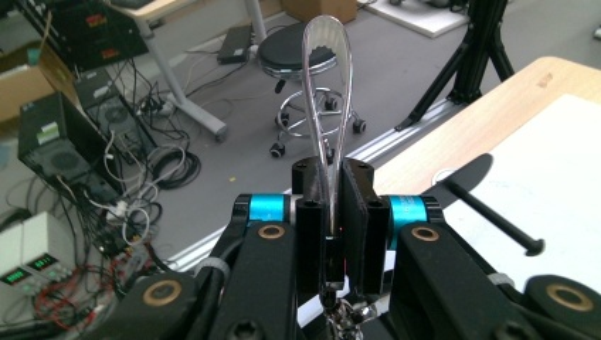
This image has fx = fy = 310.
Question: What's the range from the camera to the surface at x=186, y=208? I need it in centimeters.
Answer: ~123.2 centimeters

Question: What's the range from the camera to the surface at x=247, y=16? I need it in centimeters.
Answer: ~230.9 centimeters

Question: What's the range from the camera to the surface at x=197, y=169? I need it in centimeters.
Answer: ~136.3 centimeters

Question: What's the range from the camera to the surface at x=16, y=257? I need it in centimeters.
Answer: ~101.6 centimeters

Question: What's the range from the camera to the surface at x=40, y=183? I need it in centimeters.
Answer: ~151.6 centimeters

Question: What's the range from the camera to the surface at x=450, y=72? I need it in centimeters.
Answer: ~123.5 centimeters

